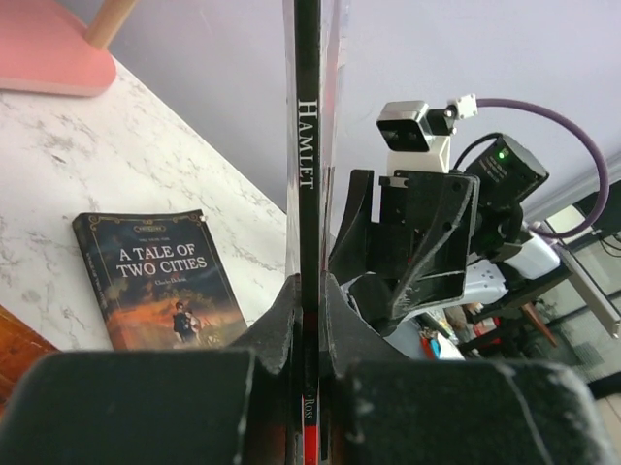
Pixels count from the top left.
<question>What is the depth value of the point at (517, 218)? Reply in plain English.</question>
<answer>The point at (517, 218) appears at a camera distance of 39.7 centimeters.</answer>
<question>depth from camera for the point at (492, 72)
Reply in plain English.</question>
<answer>Judging by eye, the point at (492, 72) is 65.7 centimeters from the camera.</answer>
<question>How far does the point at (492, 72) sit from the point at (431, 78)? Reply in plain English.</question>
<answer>In the real scene, the point at (431, 78) and the point at (492, 72) are separated by 10.5 centimeters, point to point.</answer>
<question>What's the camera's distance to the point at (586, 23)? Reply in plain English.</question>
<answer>Measured from the camera, the point at (586, 23) is 60.9 centimeters away.</answer>
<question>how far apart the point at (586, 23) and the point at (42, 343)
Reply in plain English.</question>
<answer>The point at (586, 23) and the point at (42, 343) sit about 83.3 centimeters from each other.</answer>
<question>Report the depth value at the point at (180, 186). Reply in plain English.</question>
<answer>The camera depth at the point at (180, 186) is 55.5 centimeters.</answer>
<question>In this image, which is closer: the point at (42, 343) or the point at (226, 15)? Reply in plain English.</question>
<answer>Between the point at (42, 343) and the point at (226, 15), the one more in the foreground is the point at (42, 343).</answer>
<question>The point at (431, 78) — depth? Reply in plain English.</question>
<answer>The point at (431, 78) lies at roughly 66.8 centimeters from the camera.</answer>
